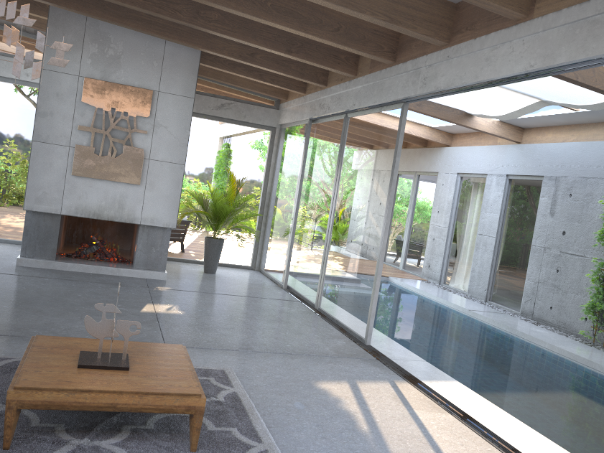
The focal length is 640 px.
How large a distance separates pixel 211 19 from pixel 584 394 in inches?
231

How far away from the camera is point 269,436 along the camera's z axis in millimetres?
4118

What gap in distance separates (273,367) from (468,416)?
1.73 m

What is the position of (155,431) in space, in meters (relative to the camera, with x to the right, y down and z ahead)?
(-0.90, 1.26, 3.95)

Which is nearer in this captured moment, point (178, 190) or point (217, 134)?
point (178, 190)

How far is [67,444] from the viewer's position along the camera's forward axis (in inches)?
141

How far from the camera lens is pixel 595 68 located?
714 cm

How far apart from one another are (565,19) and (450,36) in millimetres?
1621

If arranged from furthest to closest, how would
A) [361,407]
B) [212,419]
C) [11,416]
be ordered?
[361,407], [212,419], [11,416]

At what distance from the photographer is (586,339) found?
947 centimetres

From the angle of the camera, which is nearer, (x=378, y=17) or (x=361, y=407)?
(x=361, y=407)

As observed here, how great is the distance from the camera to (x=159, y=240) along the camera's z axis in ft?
31.0

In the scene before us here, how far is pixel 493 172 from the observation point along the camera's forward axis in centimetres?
1241

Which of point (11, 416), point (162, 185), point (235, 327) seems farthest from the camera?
point (162, 185)

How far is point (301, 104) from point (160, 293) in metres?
3.98

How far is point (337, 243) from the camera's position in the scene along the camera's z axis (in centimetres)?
841

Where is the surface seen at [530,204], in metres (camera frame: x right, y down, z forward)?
(4.10, -0.39, 11.28)

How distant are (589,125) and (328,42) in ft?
18.1

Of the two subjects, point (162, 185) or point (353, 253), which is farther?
point (162, 185)

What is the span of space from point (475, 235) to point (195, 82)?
6.61m

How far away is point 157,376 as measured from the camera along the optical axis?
3.92 metres

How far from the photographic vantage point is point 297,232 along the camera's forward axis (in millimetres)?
10202

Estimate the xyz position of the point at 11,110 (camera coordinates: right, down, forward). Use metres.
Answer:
(-4.73, -1.90, 10.58)
